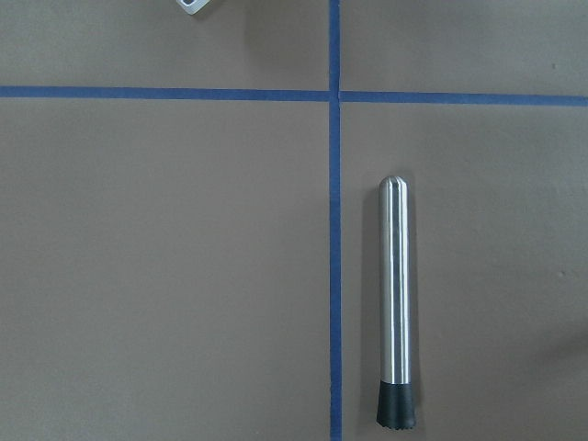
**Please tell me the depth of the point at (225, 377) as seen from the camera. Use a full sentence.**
The point at (225, 377) has a depth from the camera of 367 mm.

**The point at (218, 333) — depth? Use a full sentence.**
The camera's distance to the point at (218, 333) comes out to 369 mm.

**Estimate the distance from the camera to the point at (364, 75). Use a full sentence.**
The point at (364, 75) has a depth from the camera of 387 mm.

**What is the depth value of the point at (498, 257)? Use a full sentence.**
The estimated depth of the point at (498, 257) from the camera is 383 mm.

